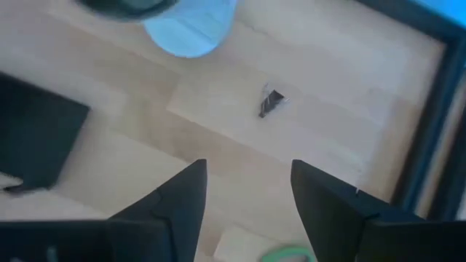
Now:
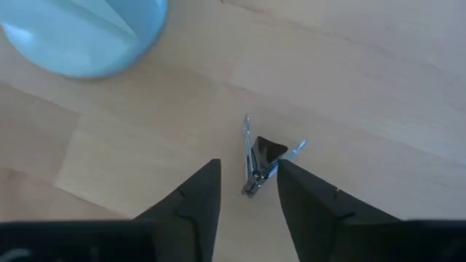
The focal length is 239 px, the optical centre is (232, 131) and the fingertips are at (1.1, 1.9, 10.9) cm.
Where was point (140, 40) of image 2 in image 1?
[215, 42]
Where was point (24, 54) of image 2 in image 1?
[155, 40]
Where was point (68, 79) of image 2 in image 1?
[176, 57]
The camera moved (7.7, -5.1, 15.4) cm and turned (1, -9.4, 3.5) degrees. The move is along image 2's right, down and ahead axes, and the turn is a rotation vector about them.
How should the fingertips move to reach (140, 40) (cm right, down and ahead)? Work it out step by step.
In image 1: (215, 42)
Lens distortion: small
With the camera's turn undone = (215, 42) rotated by (-1, 9.4, -3.5) degrees = (249, 47)
Shift in x = 249 - 140 = 109 px
Pixels from centre = 249 - 232 = 17 px
Depth = (focal length * move right - pixels from centre * move ahead) / shift = (239 * 7.7 - 17 * 15.4) / 109 = (1840.3 - 261.8) / 109 = 1578.5 / 109 = 14.5 cm
Right of the camera = (x - centre x) * depth / focal length = (140 - 232) * 14.5 / 239 = -5.6 cm
Down from the camera = (y - centre y) * depth / focal length = (40 - 131) * 14.5 / 239 = -5.5 cm
Offset = (right, down, depth) - fingertips = (-5.6, -5.5, 14.5) - (1.1, 1.9, 10.9) = (-6.7, -7.4, 3.6) cm
Is that point where the fingertips would close? no
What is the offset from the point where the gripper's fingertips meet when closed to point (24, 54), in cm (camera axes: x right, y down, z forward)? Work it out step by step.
In image 1: (155, 40)
Lens distortion: small
With the camera's turn undone = (155, 40) rotated by (-1, 9.4, -3.5) degrees = (192, 52)
Shift in x = 192 - 24 = 168 px
Pixels from centre = 192 - 232 = -40 px
Depth = (focal length * move right - pixels from centre * move ahead) / shift = (239 * 7.7 - (-40) * 15.4) / 168 = (1840.3 - (-616)) / 168 = 2456.3 / 168 = 14.6 cm
Right of the camera: about -12.9 cm
Down from the camera: about -4.8 cm
Offset = (right, down, depth) - fingertips = (-12.9, -4.8, 14.6) - (1.1, 1.9, 10.9) = (-14.0, -6.7, 3.7) cm
Is that point where the fingertips would close? no
